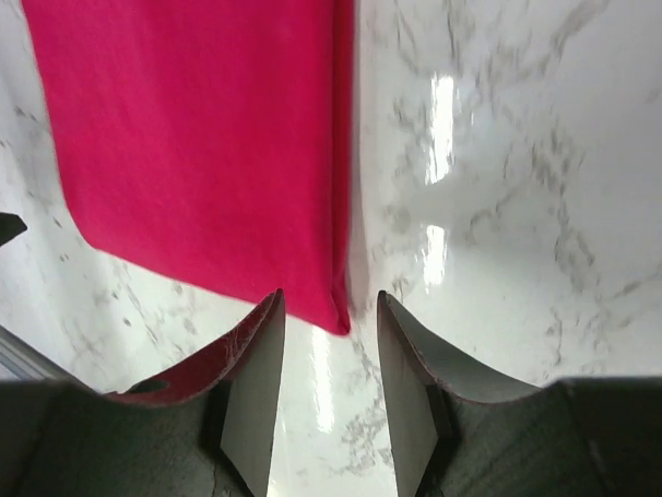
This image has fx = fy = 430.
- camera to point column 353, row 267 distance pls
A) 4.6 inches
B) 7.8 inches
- B)
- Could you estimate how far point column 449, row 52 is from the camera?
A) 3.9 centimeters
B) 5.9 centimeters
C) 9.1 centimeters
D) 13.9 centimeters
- D)
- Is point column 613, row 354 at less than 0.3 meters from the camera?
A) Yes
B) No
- A)
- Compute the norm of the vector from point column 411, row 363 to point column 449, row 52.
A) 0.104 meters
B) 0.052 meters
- A)
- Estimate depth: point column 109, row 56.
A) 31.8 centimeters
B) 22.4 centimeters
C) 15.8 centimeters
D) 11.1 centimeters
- B)
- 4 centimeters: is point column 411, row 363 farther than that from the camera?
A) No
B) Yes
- B)
